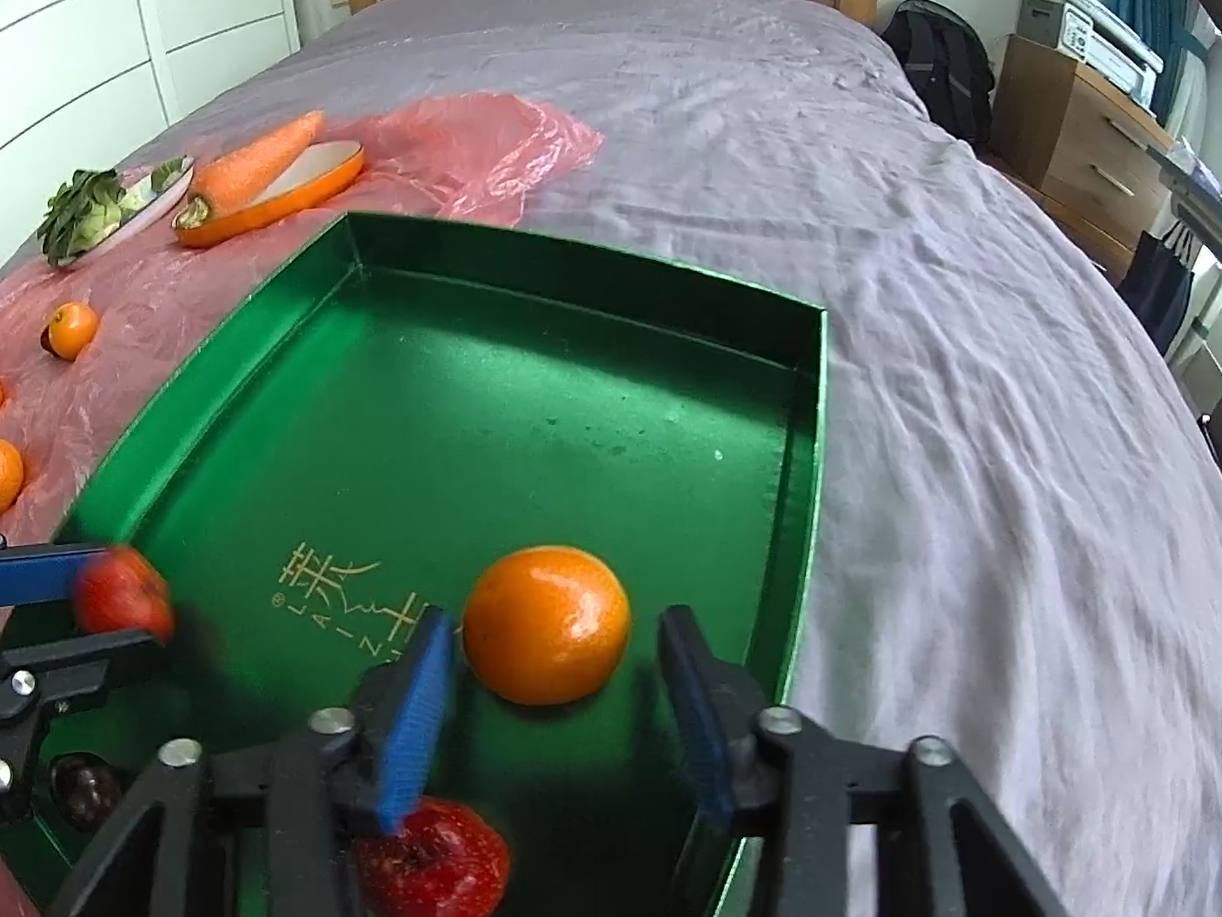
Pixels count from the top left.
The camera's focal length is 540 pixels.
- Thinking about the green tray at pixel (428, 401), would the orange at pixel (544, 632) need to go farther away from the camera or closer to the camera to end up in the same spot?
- Farther
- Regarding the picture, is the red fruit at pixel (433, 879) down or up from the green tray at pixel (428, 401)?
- Down
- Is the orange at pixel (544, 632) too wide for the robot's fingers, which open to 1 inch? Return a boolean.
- True
